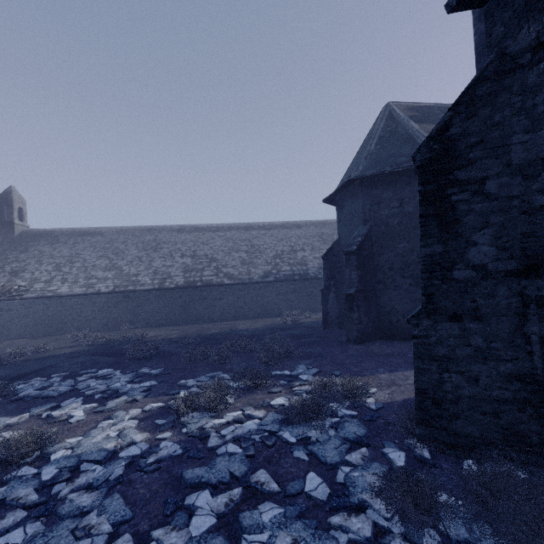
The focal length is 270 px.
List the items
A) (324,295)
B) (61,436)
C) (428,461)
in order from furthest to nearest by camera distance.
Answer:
(324,295) → (61,436) → (428,461)

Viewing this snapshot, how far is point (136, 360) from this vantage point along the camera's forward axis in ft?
37.3

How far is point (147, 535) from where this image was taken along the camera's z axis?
3354 mm

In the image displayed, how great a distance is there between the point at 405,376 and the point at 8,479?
8852mm

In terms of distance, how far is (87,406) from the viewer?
698 centimetres

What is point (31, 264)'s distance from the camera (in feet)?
71.9

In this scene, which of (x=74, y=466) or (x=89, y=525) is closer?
(x=89, y=525)

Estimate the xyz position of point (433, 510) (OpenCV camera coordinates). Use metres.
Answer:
(1.95, 2.89, 3.30)

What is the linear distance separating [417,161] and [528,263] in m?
2.23

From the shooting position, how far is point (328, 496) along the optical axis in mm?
3725

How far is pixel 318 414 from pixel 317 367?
361 centimetres

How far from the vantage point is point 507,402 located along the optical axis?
4051mm

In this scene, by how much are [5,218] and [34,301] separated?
36.3 ft

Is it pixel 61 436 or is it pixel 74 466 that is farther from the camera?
pixel 61 436

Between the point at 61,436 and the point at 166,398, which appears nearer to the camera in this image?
the point at 61,436

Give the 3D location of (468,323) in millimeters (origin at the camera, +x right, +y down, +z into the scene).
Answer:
(3100, 810, 4285)

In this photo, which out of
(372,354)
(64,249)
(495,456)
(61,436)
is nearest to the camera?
(495,456)

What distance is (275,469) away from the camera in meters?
4.36

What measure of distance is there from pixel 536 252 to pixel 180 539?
5.94 m

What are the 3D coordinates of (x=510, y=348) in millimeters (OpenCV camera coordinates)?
(3544, 1143, 4043)

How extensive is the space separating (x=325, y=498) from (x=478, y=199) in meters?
4.87

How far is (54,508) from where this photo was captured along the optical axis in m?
3.78

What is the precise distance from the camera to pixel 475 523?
3068 mm
